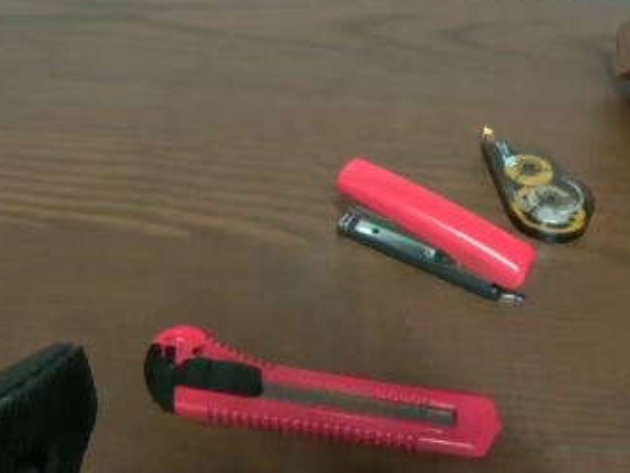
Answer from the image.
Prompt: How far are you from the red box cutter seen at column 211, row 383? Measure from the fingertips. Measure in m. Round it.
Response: 0.17 m

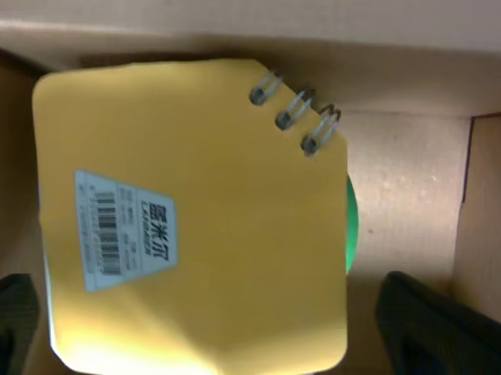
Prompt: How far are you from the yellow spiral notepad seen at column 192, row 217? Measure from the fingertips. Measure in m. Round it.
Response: 0.02 m

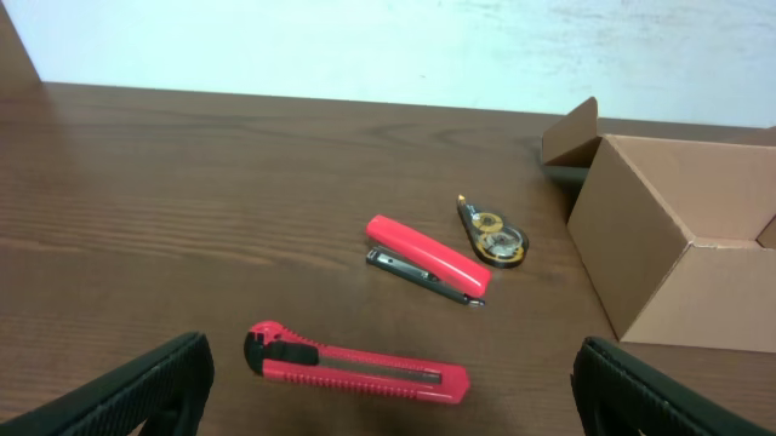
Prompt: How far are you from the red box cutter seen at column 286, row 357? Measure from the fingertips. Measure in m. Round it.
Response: 0.17 m

